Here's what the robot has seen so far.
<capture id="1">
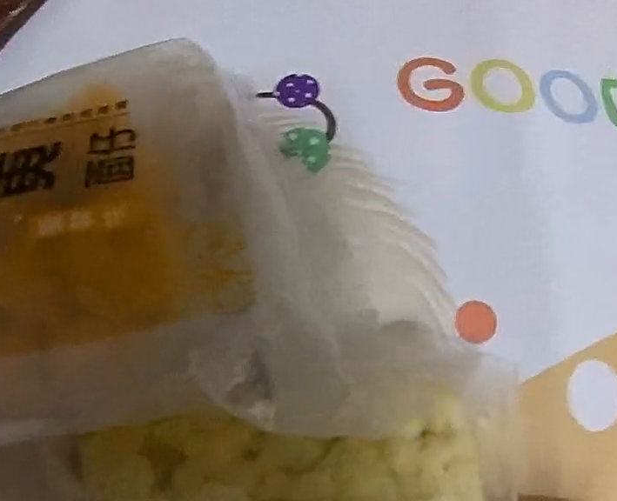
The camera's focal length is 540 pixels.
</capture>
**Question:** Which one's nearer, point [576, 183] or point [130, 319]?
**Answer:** Point [130, 319] is nearer the lens.

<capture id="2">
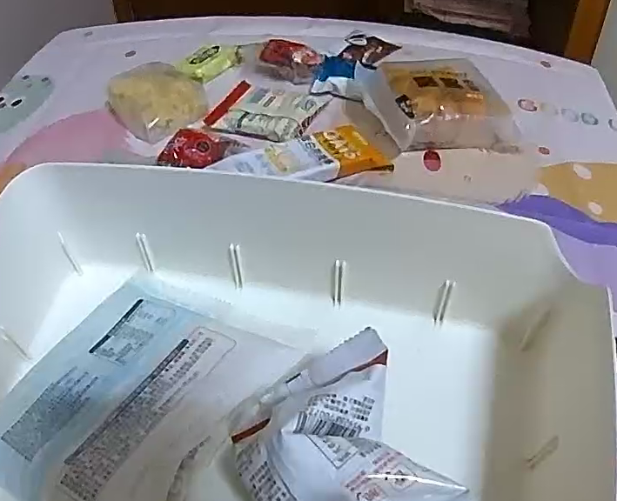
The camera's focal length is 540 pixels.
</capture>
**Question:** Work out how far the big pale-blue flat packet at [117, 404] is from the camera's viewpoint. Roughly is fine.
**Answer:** I'd say 22 centimetres.

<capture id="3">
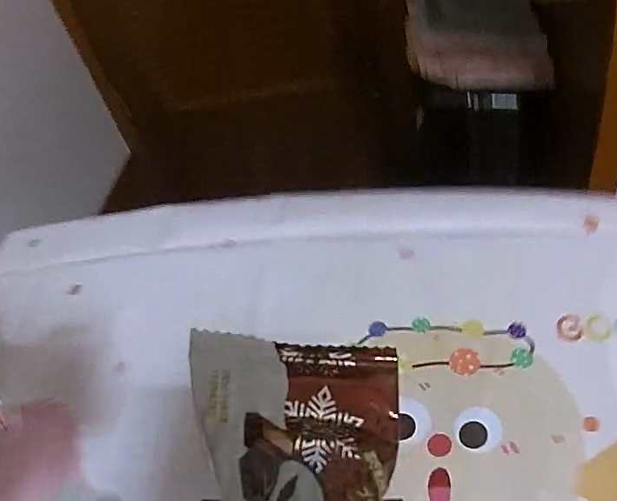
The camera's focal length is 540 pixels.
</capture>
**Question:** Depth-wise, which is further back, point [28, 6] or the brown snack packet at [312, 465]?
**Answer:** It's point [28, 6].

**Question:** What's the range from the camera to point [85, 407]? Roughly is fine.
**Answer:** It's about 37 centimetres away.

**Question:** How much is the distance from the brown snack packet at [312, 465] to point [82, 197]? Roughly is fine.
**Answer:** ~151 centimetres

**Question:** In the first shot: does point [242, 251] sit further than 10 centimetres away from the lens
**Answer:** Nope.

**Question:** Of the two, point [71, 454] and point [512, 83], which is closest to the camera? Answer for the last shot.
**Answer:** Point [71, 454] sits closer.

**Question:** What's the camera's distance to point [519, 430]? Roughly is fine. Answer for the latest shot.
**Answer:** Roughly 29 centimetres from the viewpoint.

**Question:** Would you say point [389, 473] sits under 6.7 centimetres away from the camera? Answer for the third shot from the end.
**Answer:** Nope.

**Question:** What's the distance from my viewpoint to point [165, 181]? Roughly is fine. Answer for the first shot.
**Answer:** Its depth is about 8 centimetres.

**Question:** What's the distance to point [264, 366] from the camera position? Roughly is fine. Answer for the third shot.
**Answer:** It's 12 centimetres away.

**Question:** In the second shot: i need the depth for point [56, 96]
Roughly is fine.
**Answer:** About 50 centimetres from the camera.

